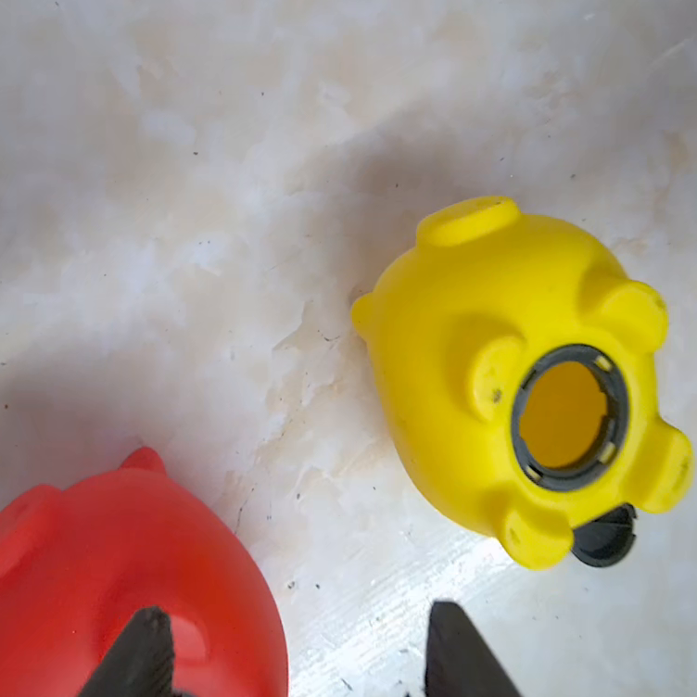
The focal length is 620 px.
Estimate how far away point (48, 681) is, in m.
0.174
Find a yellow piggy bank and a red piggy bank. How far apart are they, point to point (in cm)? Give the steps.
Yellow piggy bank: at (509, 328), depth ≈ 19.6 cm
Red piggy bank: at (107, 549), depth ≈ 19.1 cm
Offset in the image plane ≈ 14.0 cm
Depth offset = 19.6 - 19.1 = 0.5 cm
Total distance = √(offset in the image plane² + depth offset²) = √(14.0² + 0.5²) = 14.0 cm
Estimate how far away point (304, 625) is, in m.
0.281
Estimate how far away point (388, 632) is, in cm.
28.6
